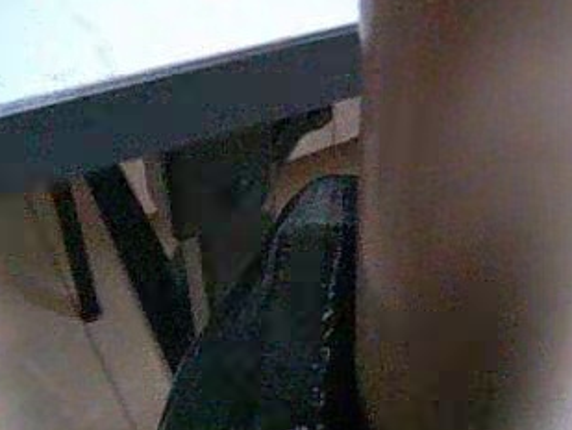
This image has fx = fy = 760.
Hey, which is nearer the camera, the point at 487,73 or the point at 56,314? point at 487,73
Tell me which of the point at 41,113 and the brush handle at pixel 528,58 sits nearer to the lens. brush handle at pixel 528,58
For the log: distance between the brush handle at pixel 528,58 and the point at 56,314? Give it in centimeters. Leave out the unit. 96.2
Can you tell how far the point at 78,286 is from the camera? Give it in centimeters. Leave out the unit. 92.4
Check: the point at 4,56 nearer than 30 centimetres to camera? yes
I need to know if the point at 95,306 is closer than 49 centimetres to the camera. no
